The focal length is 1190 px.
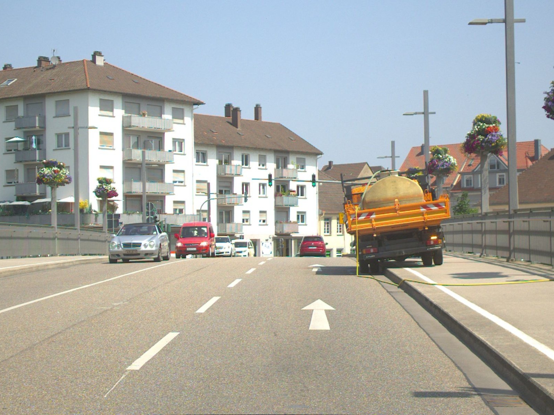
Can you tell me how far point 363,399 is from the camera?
943cm

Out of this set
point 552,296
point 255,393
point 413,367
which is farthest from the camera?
point 552,296

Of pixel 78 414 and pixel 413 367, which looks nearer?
pixel 78 414

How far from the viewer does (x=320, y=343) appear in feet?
43.9

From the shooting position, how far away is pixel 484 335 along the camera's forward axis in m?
12.9

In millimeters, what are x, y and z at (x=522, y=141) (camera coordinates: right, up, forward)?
(6113, 1644, 29686)

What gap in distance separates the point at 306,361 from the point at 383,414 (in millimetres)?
2876

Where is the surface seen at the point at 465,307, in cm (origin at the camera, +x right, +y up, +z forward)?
(263, -138, 1658)

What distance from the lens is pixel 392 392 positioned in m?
9.87

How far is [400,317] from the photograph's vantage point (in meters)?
16.7

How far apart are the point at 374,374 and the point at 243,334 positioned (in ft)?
11.9

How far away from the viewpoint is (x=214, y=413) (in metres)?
8.86

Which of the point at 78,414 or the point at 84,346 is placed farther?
the point at 84,346

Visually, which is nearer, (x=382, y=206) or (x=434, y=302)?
(x=434, y=302)

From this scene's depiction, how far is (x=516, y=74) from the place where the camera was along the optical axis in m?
29.9

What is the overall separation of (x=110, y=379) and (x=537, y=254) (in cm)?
1872

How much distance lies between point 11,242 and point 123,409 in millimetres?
33986

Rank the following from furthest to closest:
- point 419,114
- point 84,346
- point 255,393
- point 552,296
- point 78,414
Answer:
point 419,114 > point 552,296 > point 84,346 > point 255,393 > point 78,414

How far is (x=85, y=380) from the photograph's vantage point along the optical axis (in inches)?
407

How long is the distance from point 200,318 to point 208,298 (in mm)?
3724

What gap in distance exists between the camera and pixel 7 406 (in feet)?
29.7

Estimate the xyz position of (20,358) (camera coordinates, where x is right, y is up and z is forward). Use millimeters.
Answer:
(-2592, -1516, 11943)

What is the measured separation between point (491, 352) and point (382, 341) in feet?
6.40
